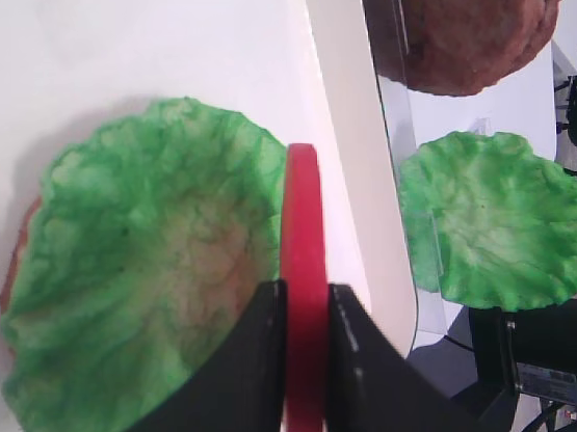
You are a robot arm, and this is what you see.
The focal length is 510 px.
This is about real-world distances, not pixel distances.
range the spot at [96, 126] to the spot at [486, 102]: 0.342 m
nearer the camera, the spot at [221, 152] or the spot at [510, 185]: The spot at [221, 152]
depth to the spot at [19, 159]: 0.139 m
